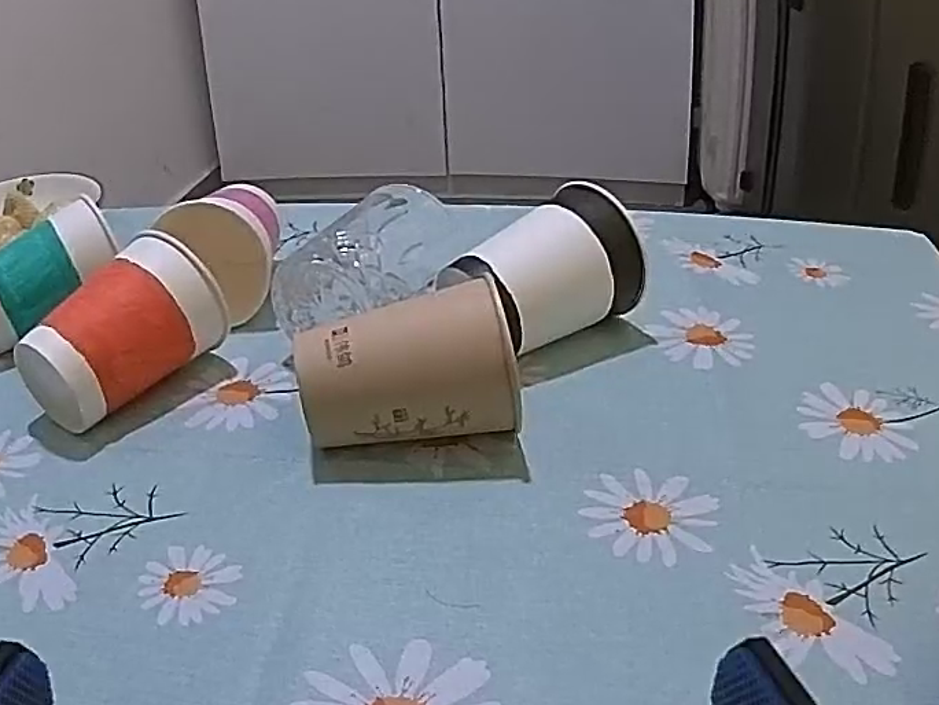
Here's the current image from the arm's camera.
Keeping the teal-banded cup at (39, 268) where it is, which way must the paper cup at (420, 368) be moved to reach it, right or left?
Left

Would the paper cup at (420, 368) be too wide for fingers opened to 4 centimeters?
Yes

